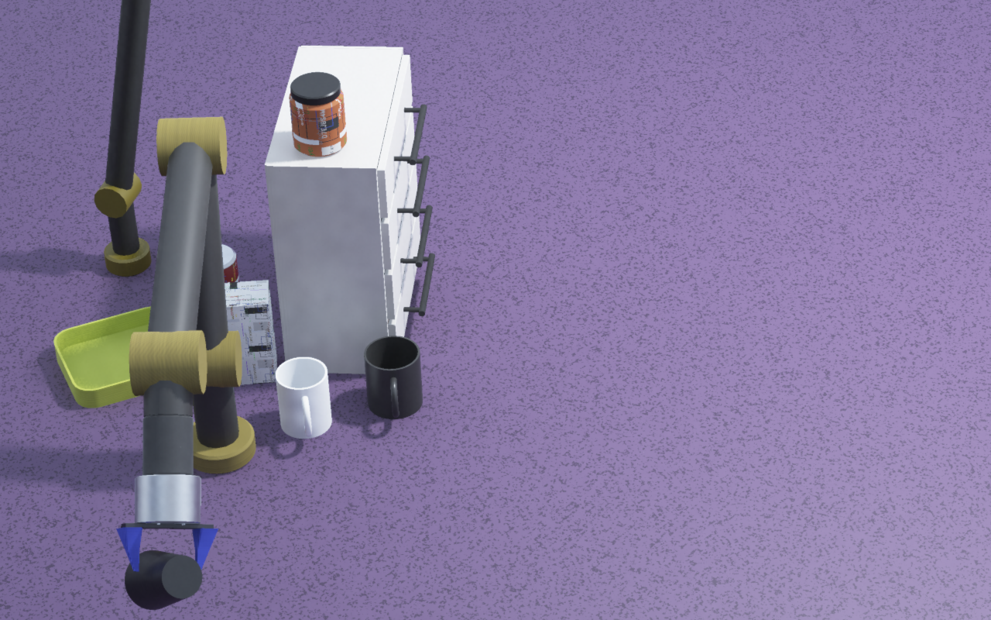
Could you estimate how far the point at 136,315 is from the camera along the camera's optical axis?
12.555ft

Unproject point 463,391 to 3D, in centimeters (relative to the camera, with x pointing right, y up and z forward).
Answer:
(-5.0, -12.8, 368.8)

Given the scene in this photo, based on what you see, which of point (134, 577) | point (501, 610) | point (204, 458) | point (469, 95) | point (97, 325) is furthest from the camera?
point (469, 95)

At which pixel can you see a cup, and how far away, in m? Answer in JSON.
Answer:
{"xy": [162, 579], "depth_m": 2.969}

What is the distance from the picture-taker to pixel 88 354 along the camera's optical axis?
3786mm

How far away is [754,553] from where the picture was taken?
3.376m

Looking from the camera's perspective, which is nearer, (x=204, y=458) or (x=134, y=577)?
(x=134, y=577)

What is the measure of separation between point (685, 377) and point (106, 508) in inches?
36.18

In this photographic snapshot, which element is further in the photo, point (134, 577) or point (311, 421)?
point (311, 421)

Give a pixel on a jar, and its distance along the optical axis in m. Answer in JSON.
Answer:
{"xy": [317, 114], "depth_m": 3.468}

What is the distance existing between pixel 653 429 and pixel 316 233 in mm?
595

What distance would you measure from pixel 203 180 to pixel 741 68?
1463mm

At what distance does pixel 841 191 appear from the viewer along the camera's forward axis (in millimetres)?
4097

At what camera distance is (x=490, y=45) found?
4525 millimetres

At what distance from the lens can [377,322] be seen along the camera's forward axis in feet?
12.024

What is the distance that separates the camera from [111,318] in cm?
380.9

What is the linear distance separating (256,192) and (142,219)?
20.7 centimetres

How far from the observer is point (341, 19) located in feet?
15.155

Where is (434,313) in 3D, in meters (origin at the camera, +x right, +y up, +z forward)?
(-0.099, -0.006, 3.852)
